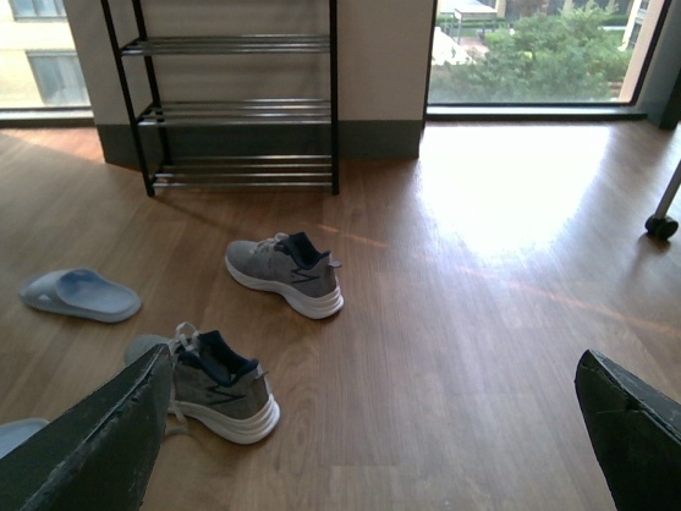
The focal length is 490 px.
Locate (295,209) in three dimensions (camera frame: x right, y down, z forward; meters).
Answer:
(-0.115, -0.116, 1.230)

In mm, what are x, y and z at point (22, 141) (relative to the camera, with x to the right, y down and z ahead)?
(-1091, -393, 1641)

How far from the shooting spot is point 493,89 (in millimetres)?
1755

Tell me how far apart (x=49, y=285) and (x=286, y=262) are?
0.455 m

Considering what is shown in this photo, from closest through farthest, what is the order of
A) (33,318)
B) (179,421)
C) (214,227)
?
(179,421)
(33,318)
(214,227)

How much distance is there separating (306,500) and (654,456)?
592 mm

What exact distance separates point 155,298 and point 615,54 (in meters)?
1.711

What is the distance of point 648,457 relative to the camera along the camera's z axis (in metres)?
0.079

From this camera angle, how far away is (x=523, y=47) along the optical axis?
1678 millimetres

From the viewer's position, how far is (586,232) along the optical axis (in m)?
1.126

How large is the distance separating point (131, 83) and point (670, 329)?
1364mm

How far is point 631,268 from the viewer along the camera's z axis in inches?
39.25

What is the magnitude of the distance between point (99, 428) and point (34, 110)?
1.964 metres

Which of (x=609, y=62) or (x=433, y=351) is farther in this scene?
(x=609, y=62)

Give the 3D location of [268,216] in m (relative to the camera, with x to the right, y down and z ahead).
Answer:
(-0.178, -0.095, 1.197)

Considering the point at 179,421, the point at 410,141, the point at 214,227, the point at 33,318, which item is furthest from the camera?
the point at 410,141

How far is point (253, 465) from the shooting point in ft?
2.084

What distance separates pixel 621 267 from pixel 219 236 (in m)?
0.865

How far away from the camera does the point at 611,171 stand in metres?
1.419

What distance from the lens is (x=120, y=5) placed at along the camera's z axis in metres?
1.182

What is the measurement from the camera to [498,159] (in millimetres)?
1508

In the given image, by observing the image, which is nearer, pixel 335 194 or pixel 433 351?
pixel 433 351

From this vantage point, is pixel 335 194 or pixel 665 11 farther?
pixel 665 11
